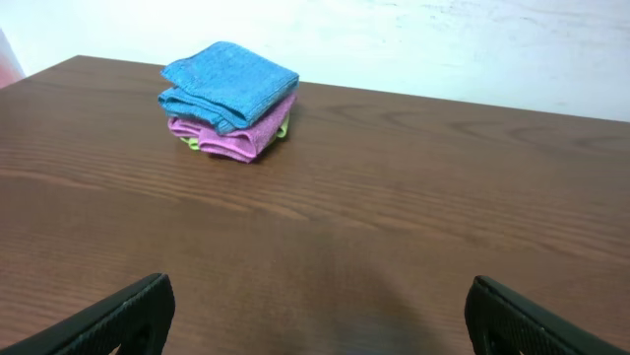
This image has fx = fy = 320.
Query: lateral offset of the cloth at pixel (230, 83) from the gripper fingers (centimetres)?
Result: left 10.3 centimetres
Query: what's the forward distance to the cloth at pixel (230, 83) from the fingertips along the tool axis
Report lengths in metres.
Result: 0.318 metres
